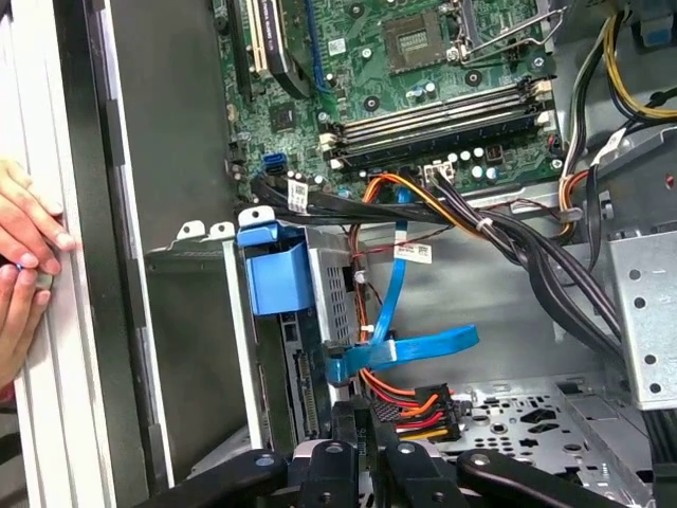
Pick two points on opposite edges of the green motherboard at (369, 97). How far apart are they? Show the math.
True span ≈ 24.8 cm
Edge pixels: (226, 100), (550, 94)
Apparent span = √((550 − 226)² + (100 − 94)²) = 324 px
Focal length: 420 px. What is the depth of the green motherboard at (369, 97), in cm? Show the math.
Distance = focal length × true span / apparent span = 420 × 24.8 / 324 = 32.1 cm
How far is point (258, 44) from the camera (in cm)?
33.0
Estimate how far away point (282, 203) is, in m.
0.270
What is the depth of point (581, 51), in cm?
29.1
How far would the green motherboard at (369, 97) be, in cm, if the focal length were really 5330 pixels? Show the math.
Distance = focal length × true span / apparent span = 5330 × 24.8 / 324 = 408.0 cm
